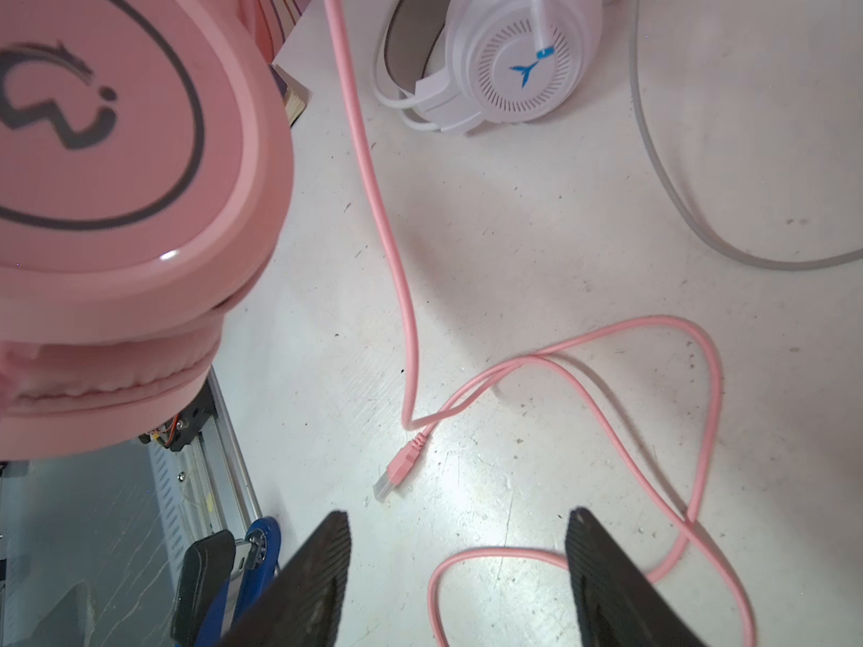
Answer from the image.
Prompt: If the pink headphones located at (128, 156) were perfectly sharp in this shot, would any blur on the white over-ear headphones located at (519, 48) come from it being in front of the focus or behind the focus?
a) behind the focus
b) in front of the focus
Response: a

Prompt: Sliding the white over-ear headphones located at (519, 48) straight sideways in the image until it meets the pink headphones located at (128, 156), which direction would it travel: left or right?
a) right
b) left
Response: b

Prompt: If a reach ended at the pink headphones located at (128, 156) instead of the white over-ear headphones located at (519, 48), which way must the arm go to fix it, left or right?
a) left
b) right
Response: b

